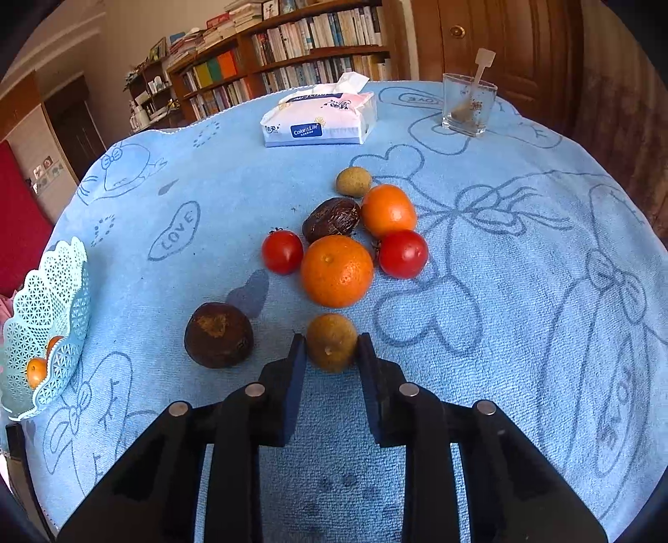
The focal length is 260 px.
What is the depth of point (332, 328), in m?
0.12
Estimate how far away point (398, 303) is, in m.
0.14
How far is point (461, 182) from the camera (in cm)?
19.5
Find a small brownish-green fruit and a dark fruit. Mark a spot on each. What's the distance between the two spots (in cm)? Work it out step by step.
Small brownish-green fruit: pixel (332, 341), depth ≈ 11.3 cm
Dark fruit: pixel (218, 335), depth ≈ 12.3 cm
Difference in the image plane ≈ 5.9 cm
Depth difference = 12.3 − 11.3 = 1.0 cm
Distance = √(difference in the image plane² + depth difference²) = √(5.9² + 1.0²) = 6.0 cm
